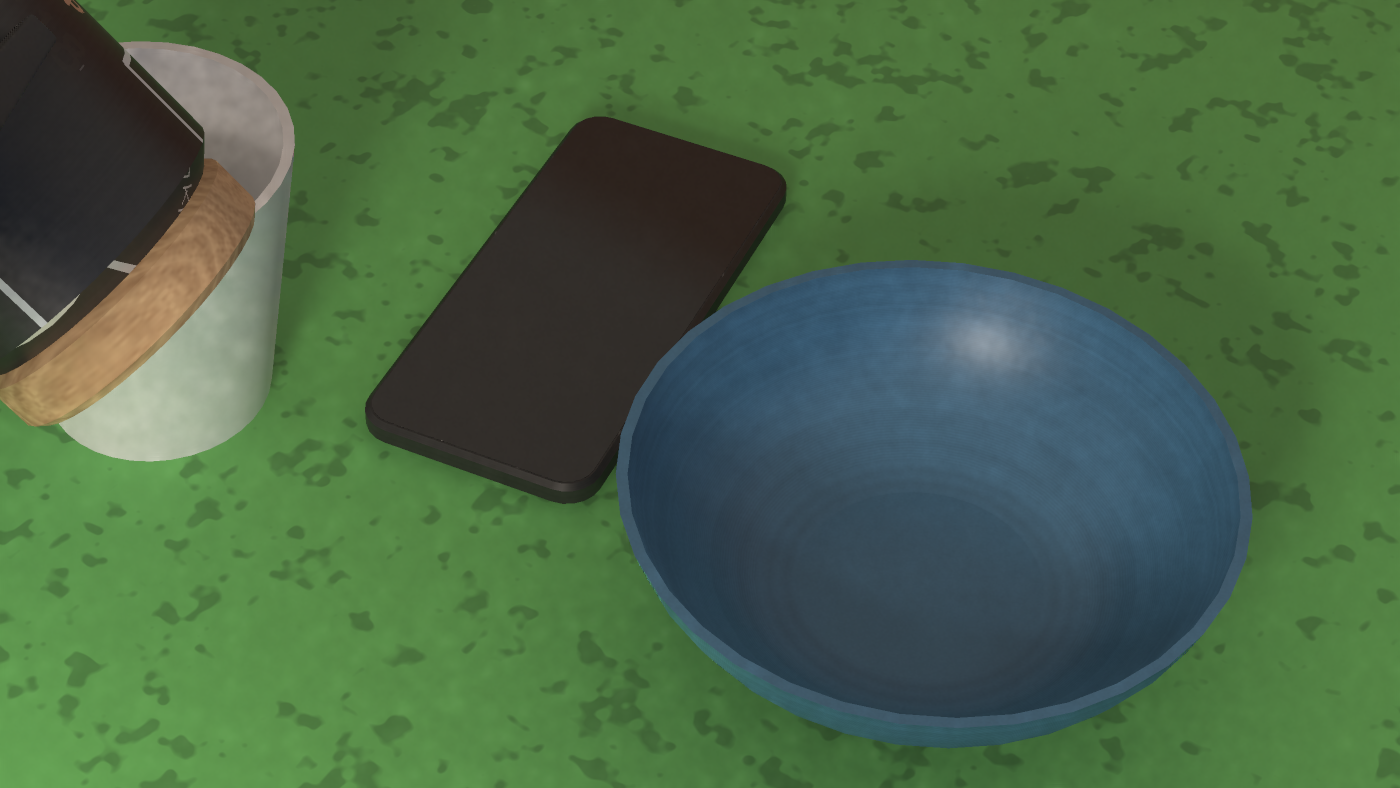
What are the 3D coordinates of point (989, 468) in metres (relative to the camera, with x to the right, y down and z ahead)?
(0.080, 0.021, 0.776)

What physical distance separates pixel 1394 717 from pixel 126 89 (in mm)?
366

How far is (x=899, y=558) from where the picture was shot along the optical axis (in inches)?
29.72

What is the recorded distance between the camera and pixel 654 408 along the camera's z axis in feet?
2.43

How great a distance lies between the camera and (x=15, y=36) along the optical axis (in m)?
0.53

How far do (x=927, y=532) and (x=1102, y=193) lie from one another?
0.16m

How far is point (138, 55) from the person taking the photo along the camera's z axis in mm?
770

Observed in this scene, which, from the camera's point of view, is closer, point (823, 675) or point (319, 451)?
point (823, 675)

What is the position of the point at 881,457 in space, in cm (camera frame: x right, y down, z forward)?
(5.0, 1.8, 77.9)

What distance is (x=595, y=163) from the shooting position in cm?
85.9

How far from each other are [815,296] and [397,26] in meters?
0.22

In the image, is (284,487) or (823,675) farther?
(284,487)

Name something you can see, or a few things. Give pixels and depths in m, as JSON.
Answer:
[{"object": "bowl", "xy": [933, 501], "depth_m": 0.770}]

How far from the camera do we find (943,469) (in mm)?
777

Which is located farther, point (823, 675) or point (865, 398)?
point (865, 398)

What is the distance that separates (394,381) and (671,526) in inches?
4.11

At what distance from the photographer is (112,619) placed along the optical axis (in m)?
0.74

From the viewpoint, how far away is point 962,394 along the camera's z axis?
78.1 centimetres
